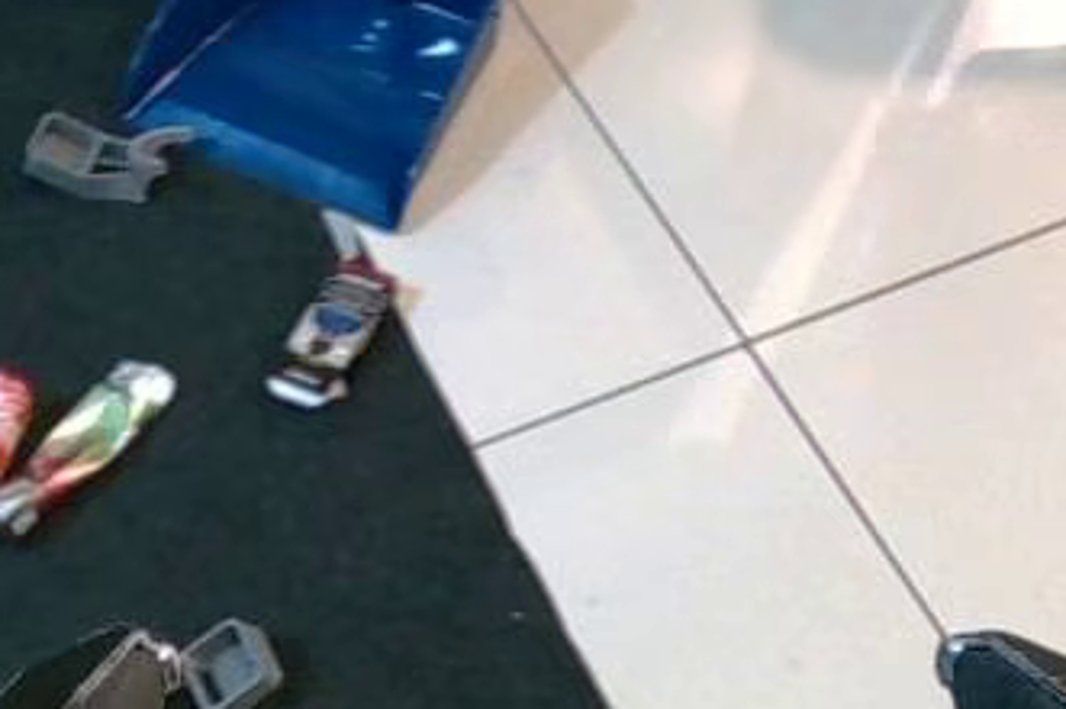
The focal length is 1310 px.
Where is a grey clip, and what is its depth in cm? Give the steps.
Position in the image: (72, 156)
Edge pixels: (28, 150), (165, 168)
Apparent size = √((165 − 28)² + (168 − 150)²) = 138 px
Actual size ≈ 10.6 cm
Distance from the camera = focal length × actual size ÷ apparent size = 1310 × 10.6 ÷ 138 = 100.6 cm
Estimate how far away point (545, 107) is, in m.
1.078
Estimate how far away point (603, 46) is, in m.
1.112
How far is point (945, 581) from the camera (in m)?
0.878
